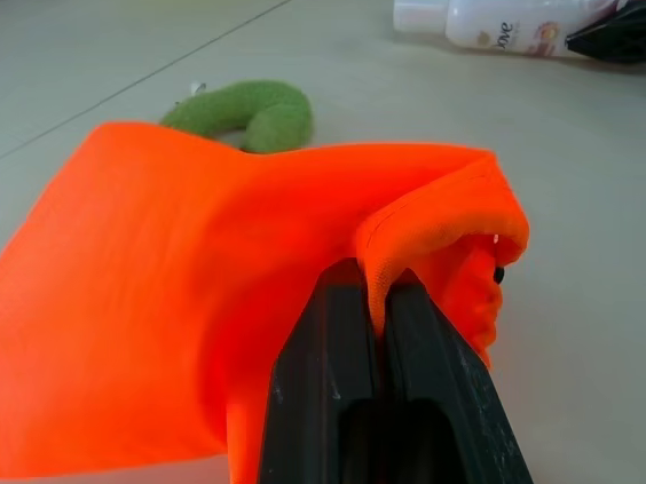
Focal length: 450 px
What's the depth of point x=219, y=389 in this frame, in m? Approximately 0.094 m.
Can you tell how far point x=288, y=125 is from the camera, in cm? Approximately 21.6 cm.
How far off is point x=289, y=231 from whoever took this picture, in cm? Approximately 10.3 cm.
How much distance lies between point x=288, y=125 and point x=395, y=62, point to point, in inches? Approximately 3.1 in.
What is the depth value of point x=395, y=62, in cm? Approximately 24.9 cm.
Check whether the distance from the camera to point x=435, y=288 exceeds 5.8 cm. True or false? True.
